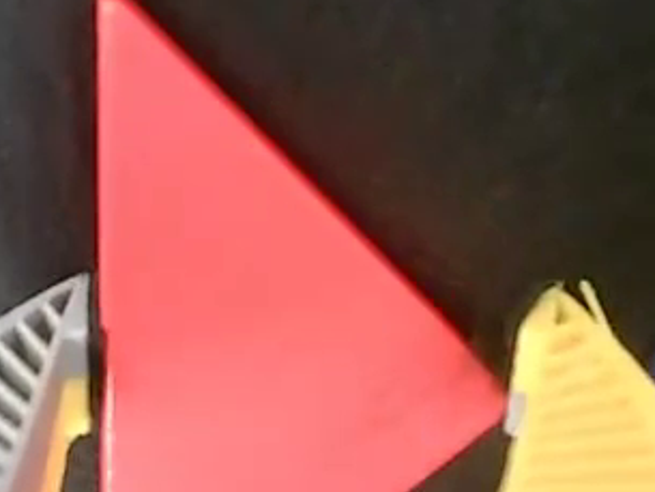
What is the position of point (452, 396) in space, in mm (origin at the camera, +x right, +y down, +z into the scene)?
(14, 17, 117)

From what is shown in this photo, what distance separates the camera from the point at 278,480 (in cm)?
11.9

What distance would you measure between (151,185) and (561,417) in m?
0.047

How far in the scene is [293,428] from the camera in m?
0.115

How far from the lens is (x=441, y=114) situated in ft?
0.325

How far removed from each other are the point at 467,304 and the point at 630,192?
2.0cm

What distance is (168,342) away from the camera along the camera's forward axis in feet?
0.347

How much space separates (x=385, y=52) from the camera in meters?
0.095

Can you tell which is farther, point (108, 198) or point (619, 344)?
point (619, 344)

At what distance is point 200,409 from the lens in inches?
4.37

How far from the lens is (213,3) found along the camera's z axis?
9.0 centimetres

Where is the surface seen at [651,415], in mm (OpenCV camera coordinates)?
(31, 16, 104)

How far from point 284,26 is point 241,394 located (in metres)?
0.042

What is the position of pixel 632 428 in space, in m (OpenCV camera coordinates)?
(0.029, 0.017, 0.103)

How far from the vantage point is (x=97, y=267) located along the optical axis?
0.337 feet

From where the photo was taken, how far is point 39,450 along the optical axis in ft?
0.318

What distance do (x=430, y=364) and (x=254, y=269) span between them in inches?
0.93

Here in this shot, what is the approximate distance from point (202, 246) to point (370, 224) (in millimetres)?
18

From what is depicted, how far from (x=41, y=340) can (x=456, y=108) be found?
0.050 meters
